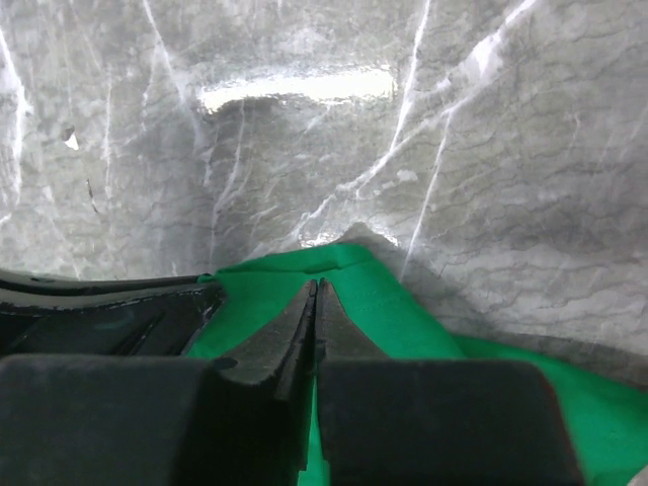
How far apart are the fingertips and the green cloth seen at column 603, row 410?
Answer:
12.9 centimeters
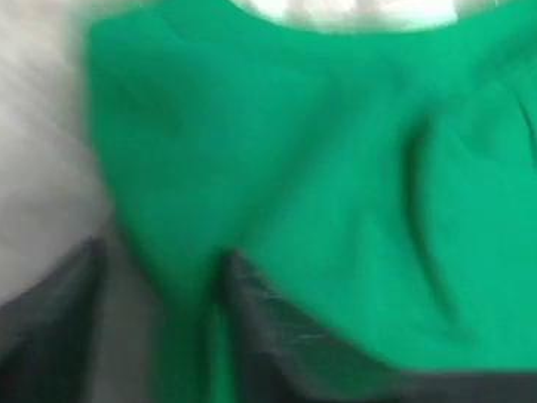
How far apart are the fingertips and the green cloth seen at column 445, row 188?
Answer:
10.1 centimeters
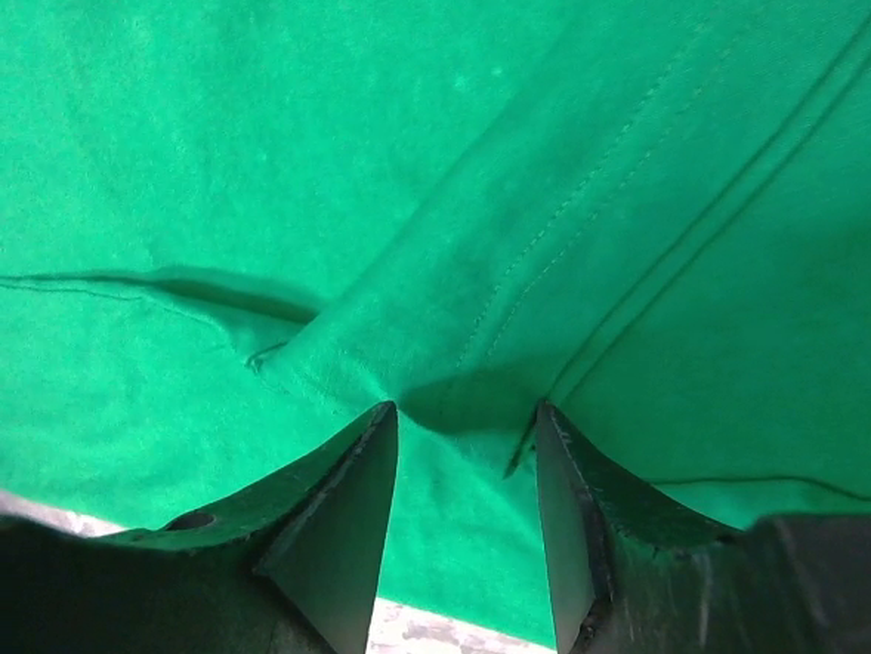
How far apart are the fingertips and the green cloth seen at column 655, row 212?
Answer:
6.8 centimeters
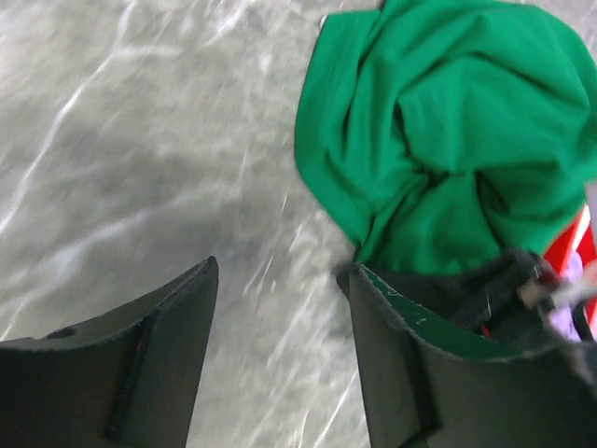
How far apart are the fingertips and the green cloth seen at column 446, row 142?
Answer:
15.3 centimeters
